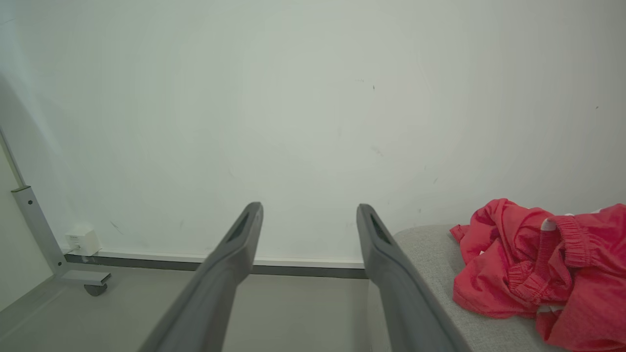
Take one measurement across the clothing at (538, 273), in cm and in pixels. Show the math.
Actual size ≈ 13.9 cm
Opposite edges: (538, 208), (538, 331)
Size in pixels = 331 - 208 = 123 px
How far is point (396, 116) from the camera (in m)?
0.603
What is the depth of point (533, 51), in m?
0.512
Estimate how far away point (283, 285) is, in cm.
79.9
